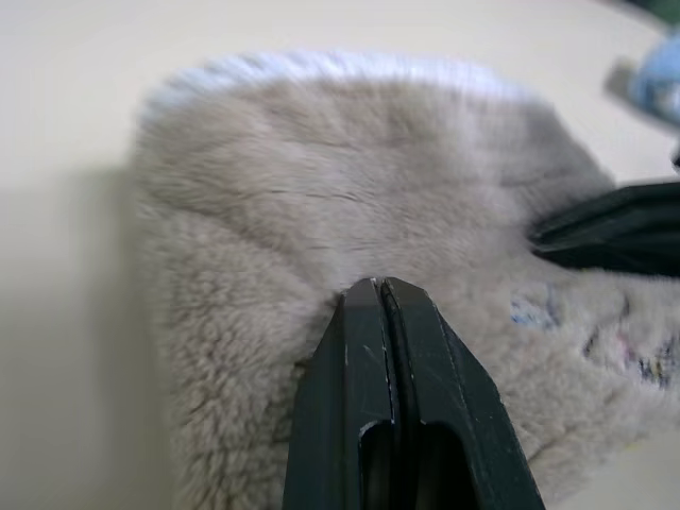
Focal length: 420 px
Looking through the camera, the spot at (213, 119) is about 9.8 centimetres away.
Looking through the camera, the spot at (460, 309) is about 10.1 centimetres away.
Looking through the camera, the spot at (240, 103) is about 10.3 centimetres away.
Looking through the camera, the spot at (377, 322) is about 7.3 centimetres away.
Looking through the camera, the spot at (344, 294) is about 7.9 centimetres away.
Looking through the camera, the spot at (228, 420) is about 7.0 centimetres away.
